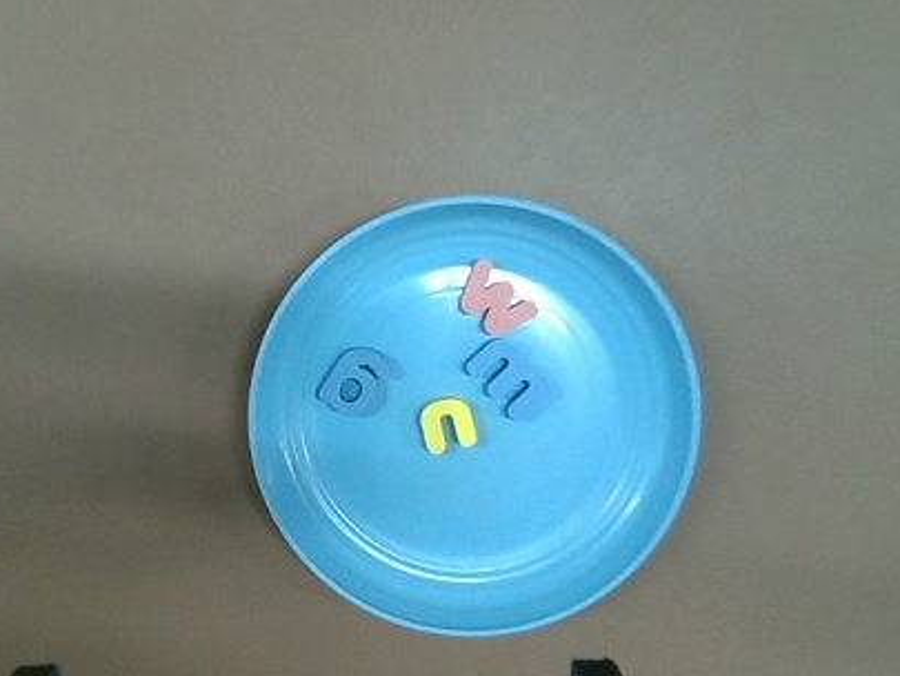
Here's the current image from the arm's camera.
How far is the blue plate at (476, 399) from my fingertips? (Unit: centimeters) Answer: 24.0 centimetres
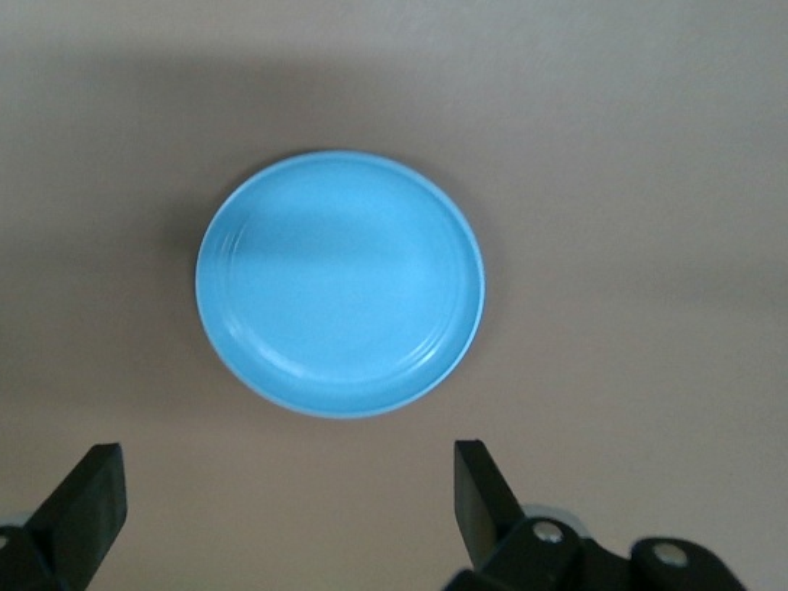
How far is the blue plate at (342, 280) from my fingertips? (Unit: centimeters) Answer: 23.9 centimetres
